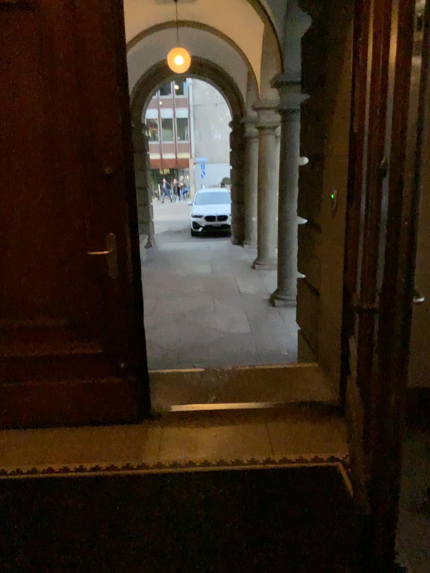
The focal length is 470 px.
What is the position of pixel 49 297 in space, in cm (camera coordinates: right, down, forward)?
(-92, 10, 264)

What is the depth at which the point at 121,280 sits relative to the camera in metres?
2.60

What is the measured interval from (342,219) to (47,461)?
1934 mm

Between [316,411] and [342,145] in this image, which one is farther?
[316,411]

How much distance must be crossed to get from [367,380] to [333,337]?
51.6 inches

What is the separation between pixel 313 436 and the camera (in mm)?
2559

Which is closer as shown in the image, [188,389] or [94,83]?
[94,83]

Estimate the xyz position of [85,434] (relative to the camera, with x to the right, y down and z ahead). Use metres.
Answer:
(-0.72, 0.86, 2.65)

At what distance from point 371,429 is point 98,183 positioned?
5.73ft

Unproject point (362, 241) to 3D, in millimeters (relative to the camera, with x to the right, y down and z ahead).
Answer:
(650, -168, 2070)

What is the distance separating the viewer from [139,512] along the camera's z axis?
6.74ft

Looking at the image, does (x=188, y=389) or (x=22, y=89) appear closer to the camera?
(x=22, y=89)

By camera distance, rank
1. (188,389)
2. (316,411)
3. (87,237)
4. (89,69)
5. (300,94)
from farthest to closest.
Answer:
(300,94)
(188,389)
(316,411)
(87,237)
(89,69)

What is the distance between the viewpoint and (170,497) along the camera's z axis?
214 cm

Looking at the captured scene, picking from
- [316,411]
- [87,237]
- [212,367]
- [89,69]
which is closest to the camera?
[89,69]

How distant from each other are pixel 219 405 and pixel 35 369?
1099 millimetres

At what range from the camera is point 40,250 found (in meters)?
2.58

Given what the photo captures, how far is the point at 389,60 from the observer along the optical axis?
133 cm

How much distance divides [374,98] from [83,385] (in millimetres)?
2105

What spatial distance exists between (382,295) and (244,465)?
1317 mm

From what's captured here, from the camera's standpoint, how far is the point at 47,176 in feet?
8.13

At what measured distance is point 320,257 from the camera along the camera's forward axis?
3.25 metres

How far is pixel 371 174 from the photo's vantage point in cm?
189
